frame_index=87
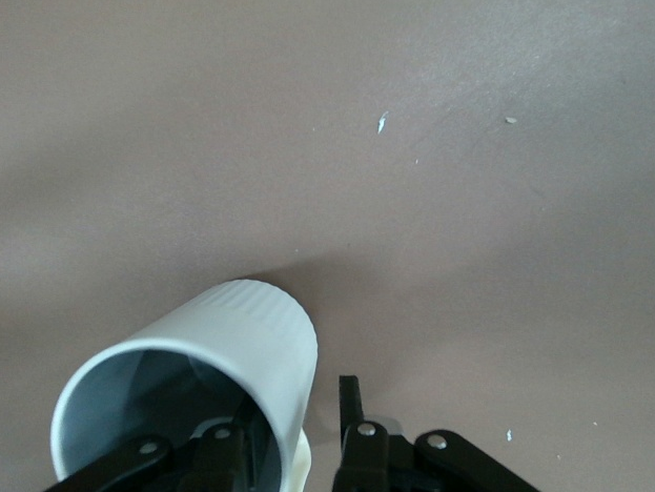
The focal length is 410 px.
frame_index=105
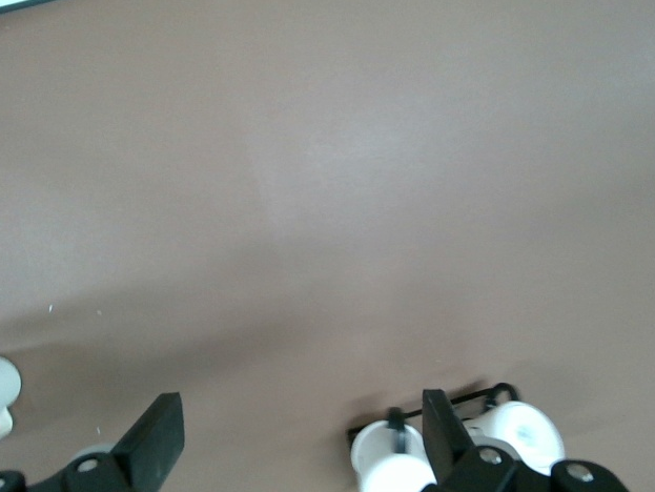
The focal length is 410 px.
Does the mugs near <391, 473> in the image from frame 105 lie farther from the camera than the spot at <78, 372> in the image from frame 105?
no
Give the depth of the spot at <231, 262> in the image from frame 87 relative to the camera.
21.6 cm
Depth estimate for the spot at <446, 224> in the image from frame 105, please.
56.3 cm
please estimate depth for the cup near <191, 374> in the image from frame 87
20.1 cm
